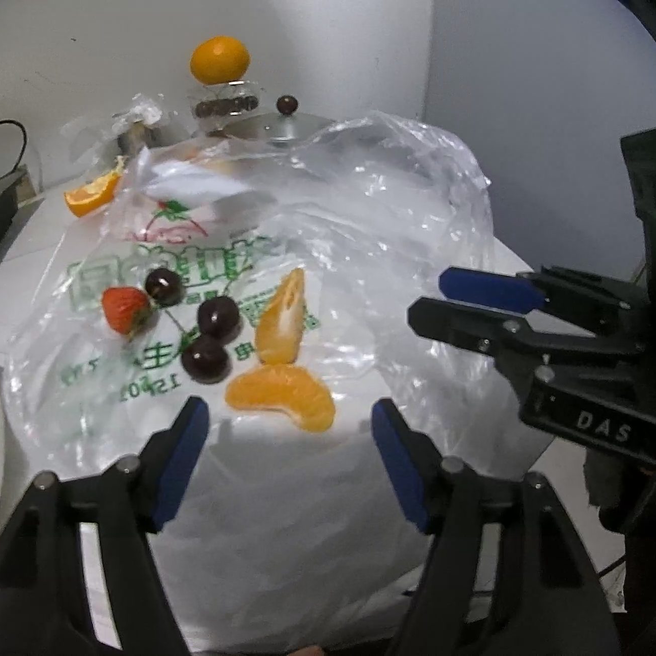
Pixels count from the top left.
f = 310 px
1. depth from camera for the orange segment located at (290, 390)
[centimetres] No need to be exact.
16
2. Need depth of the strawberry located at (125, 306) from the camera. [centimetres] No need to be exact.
18
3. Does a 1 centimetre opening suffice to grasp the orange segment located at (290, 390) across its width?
no
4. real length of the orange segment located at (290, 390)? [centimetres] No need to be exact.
5
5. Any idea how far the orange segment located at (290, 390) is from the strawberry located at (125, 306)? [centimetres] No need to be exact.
12
